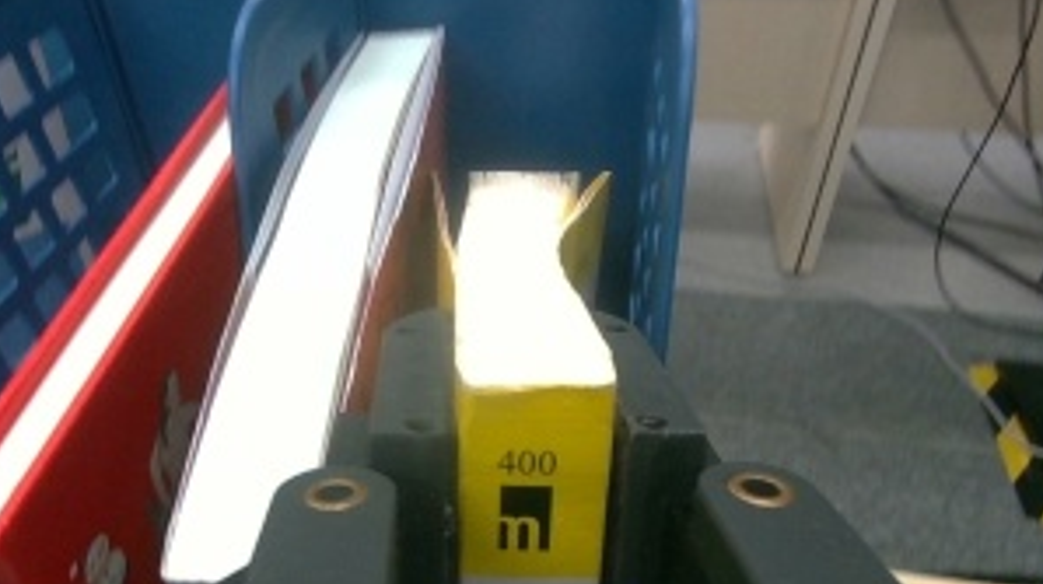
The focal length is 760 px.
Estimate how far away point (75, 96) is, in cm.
21.9
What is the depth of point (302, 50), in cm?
17.3
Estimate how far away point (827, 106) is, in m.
1.34
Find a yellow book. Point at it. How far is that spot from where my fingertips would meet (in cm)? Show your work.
Where the fingertips would meet: pixel (497, 365), depth: about 11.2 cm
Yellow book: pixel (554, 487), depth: about 7.7 cm
Ahead = object depth - fingertip depth = 7.7 - 11.2 = -3.5 cm
Right of the fingertips: about 0.3 cm
Down from the fingertips: about 1.0 cm
Total distance = sqrt(ahead^2 + right^2 + down^2) = sqrt((-3.5)^2 + 0.3^2 + 1.0^2) = 3.7 cm
